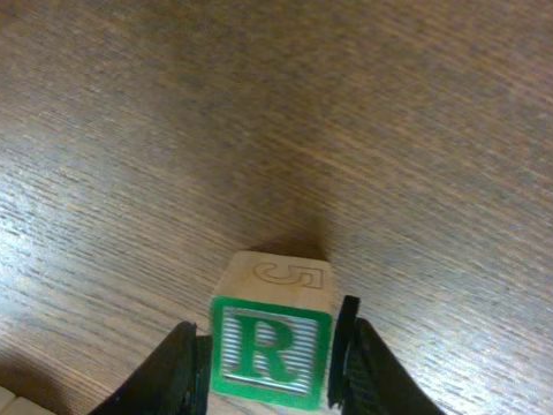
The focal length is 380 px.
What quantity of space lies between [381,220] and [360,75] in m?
0.041

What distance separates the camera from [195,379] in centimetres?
8.4

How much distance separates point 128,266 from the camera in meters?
0.127

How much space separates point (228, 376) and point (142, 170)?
6.7 centimetres

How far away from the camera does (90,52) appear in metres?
0.108

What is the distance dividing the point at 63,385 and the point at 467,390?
15.0cm

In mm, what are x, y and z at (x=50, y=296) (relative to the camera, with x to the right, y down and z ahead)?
(-86, 34, 134)

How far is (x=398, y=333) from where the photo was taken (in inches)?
4.77

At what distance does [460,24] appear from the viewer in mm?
96

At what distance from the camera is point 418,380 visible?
0.125 meters

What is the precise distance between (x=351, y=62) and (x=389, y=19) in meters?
0.014

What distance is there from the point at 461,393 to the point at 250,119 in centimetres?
11.0

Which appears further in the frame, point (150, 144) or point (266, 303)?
point (150, 144)

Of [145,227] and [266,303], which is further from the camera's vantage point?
[145,227]

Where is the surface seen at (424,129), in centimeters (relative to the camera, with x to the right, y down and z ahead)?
(4.0, -2.1, 10.3)

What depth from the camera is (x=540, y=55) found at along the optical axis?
9.6 centimetres

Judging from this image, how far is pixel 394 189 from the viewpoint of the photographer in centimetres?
10.9

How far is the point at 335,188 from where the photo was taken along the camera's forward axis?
0.111 meters

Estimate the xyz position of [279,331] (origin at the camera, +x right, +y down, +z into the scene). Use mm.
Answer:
(1, 30, 90)

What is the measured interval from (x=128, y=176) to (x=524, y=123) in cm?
11.3

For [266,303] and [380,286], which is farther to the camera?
[380,286]
